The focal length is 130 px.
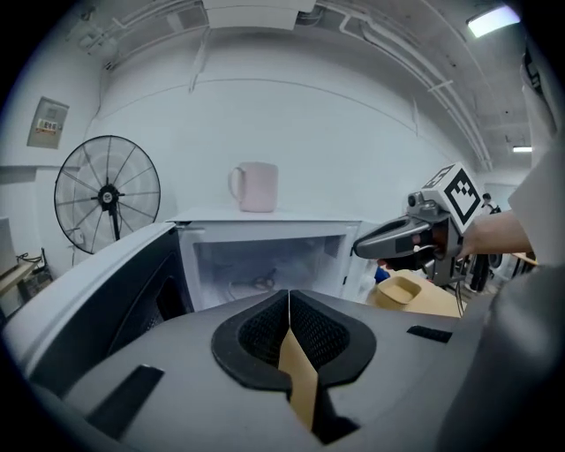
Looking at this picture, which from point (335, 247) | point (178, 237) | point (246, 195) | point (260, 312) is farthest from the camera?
point (335, 247)

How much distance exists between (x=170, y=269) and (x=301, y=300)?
134 mm

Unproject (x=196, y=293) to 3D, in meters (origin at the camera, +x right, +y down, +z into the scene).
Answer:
(-0.133, 0.103, 0.162)

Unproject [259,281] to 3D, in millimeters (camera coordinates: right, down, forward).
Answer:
(-80, 168, 369)

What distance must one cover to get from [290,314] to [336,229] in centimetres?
18.9

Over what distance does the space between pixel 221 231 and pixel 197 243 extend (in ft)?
0.117

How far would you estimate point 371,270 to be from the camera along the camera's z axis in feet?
1.024

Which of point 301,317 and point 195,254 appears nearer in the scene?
point 301,317

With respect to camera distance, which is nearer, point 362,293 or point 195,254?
point 195,254

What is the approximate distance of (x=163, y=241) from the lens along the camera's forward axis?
0.324 feet

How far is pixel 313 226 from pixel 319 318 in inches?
6.38

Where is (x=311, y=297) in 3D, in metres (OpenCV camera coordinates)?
(0.019, 0.057, 0.094)

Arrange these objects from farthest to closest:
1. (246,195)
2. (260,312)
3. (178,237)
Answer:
(246,195) → (178,237) → (260,312)

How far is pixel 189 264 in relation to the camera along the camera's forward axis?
15.0 cm

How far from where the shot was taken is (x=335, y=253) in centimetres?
30.8

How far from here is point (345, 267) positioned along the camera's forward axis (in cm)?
29.9

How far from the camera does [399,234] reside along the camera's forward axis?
0.460 ft

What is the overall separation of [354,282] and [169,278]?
14.58 inches

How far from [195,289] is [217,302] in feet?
0.464

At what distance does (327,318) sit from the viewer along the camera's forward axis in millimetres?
65

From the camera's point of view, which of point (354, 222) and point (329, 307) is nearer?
point (329, 307)

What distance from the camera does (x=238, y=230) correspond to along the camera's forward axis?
17.1 centimetres

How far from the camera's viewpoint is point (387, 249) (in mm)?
150
